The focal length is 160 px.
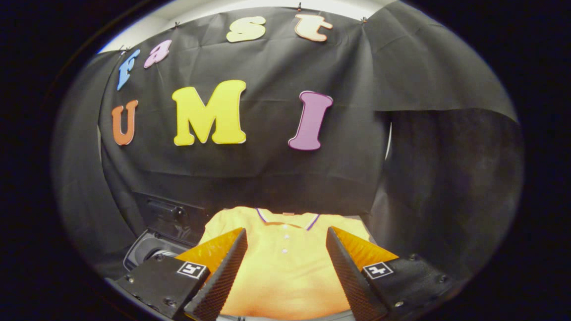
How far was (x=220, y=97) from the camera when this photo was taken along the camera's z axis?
1.922 feet

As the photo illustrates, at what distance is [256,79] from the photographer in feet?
1.91

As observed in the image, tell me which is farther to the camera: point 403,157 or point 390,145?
point 390,145

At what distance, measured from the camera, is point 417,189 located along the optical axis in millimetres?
408

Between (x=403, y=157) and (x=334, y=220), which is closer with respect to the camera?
(x=334, y=220)

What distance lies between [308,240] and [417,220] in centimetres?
44.1

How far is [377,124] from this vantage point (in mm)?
596

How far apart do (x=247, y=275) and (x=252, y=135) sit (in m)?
0.60

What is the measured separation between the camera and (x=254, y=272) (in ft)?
0.59

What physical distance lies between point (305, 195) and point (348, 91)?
62.2 cm

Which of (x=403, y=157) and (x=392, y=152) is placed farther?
(x=392, y=152)

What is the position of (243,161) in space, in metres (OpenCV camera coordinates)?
(-0.190, 0.003, 0.709)

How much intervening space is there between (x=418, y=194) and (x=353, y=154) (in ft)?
1.18

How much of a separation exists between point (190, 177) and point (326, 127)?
0.72m

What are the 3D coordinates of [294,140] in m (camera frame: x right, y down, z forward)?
(0.038, -0.101, 0.694)

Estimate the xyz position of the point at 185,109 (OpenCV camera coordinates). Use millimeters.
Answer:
(-458, -274, 586)

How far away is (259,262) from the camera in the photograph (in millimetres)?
204

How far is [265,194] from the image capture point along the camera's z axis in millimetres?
778

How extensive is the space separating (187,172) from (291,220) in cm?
63.0

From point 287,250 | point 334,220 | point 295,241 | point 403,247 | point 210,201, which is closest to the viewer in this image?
point 287,250

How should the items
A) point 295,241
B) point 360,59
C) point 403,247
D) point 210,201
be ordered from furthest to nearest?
point 210,201
point 360,59
point 403,247
point 295,241

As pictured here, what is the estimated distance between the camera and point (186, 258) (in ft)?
0.23

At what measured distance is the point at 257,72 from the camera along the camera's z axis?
569 mm
